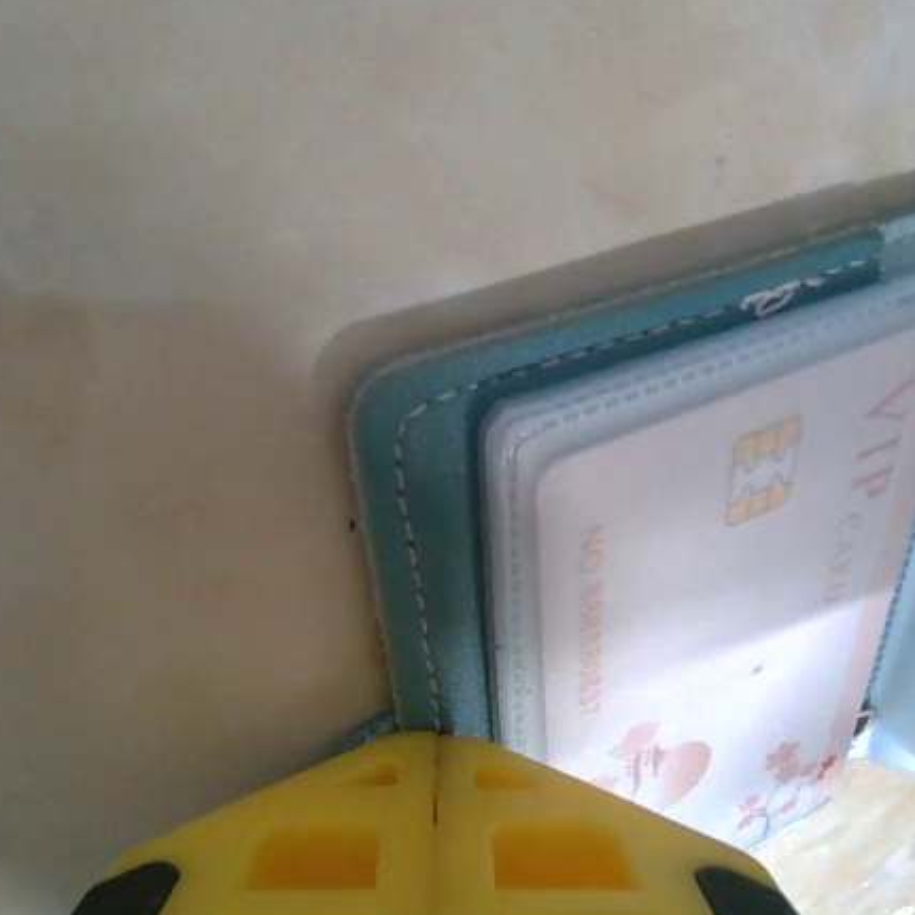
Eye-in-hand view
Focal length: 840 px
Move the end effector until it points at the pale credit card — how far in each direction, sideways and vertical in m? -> 0.031 to the right, 0.026 up
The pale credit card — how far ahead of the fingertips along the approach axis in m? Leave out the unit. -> 0.007
